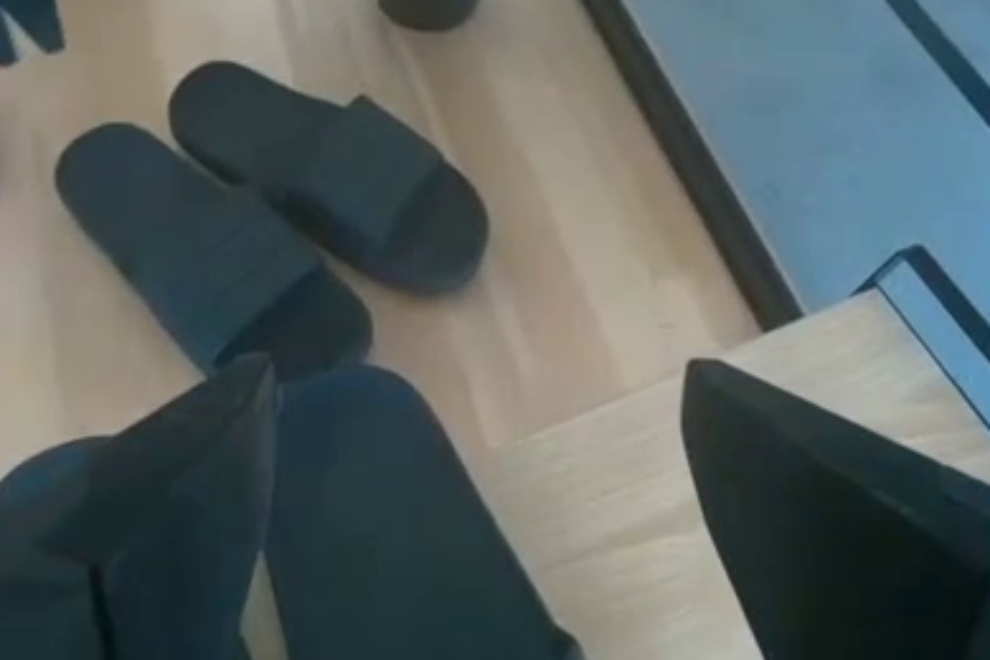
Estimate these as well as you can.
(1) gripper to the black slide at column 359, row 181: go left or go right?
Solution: left
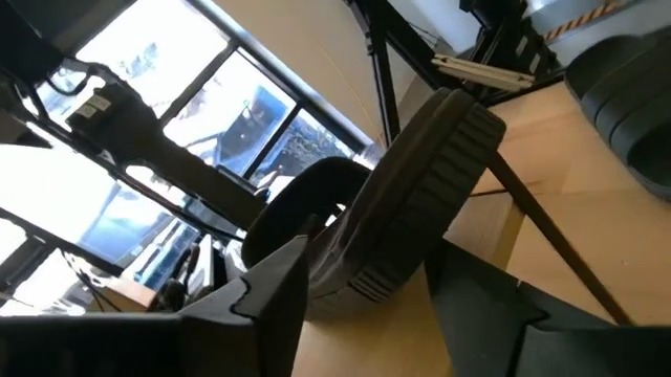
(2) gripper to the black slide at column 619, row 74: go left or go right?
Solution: right
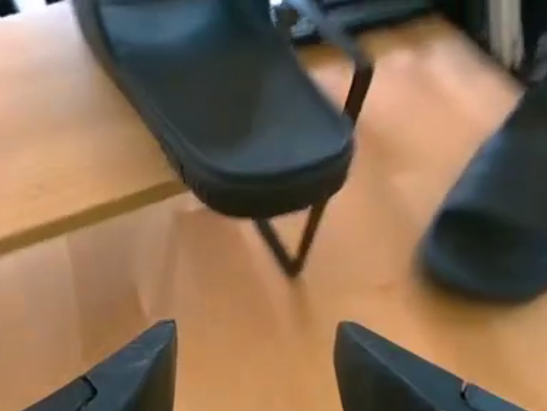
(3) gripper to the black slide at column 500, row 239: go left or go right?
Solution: right
